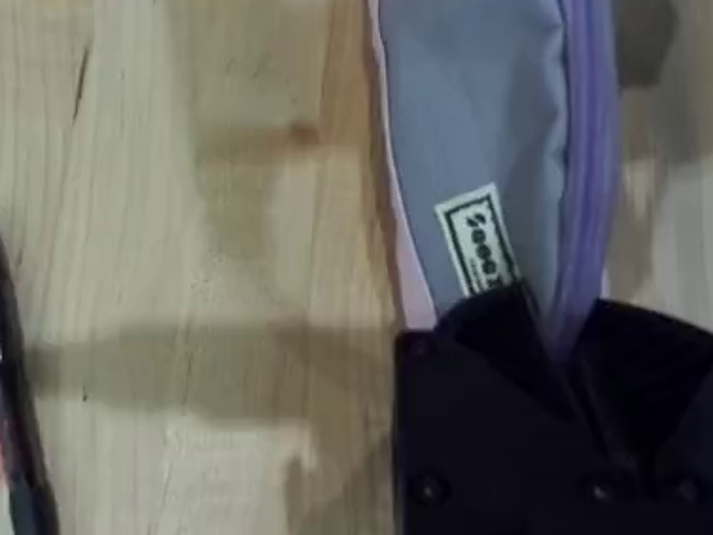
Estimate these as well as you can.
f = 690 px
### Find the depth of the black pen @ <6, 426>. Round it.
Approx. 9 in.

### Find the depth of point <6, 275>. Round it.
Approx. 10 in.

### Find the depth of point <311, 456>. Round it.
Approx. 10 in.

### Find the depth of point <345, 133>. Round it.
Approx. 11 in.

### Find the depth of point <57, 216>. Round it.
Approx. 10 in.

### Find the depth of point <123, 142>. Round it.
Approx. 10 in.

